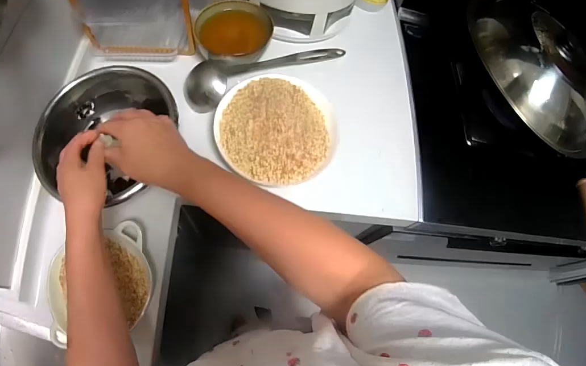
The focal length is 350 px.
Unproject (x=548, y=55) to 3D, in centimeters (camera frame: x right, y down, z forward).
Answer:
(46.7, -23.3, 47.5)

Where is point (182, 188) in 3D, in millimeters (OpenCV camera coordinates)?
(-102, 4, 315)

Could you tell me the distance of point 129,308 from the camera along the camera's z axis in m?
0.423

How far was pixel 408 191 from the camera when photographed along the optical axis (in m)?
0.596

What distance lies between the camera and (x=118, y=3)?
1.707ft

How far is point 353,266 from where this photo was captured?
297 mm

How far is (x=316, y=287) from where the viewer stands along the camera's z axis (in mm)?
299

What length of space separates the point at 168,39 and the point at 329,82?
12.60 inches

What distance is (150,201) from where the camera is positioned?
520 mm

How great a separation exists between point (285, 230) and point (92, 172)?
8.64 inches

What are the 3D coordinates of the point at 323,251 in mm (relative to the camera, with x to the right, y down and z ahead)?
(27, 59, 298)

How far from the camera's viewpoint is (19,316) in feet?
1.393

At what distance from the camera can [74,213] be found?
316 mm

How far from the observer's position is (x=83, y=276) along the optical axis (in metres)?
0.291

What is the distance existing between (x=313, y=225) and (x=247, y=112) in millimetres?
289
